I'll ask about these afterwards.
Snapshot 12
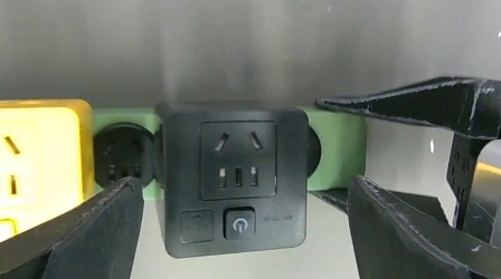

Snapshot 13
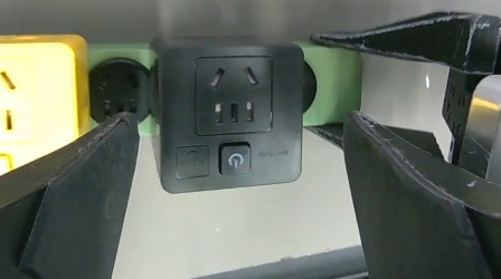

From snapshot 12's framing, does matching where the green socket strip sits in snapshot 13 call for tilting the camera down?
Yes.
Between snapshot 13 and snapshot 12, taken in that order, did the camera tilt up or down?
Up.
